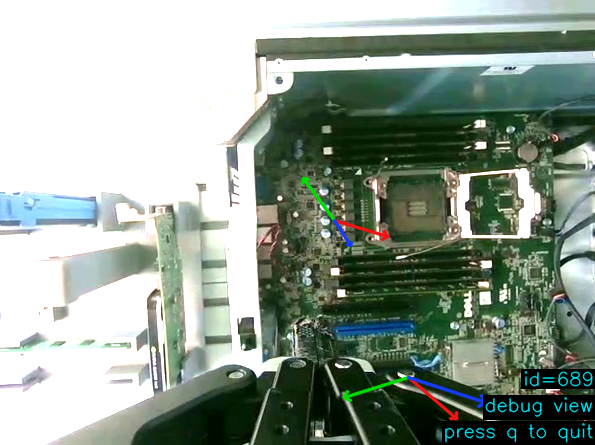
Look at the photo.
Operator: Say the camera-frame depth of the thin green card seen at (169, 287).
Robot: Roughly 12.3 in
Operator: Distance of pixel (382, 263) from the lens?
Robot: Roughly 14.1 in
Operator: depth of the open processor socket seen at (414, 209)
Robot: Roughly 14.2 in
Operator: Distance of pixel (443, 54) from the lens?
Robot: Roughly 8.3 in
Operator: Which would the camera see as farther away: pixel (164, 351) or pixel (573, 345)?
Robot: Pixel (573, 345)
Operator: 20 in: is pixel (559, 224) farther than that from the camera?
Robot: No
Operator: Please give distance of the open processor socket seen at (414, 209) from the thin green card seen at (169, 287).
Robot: Roughly 9.4 in
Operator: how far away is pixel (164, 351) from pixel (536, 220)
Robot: Roughly 14.5 in
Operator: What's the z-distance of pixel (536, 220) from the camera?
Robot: Roughly 14.2 in
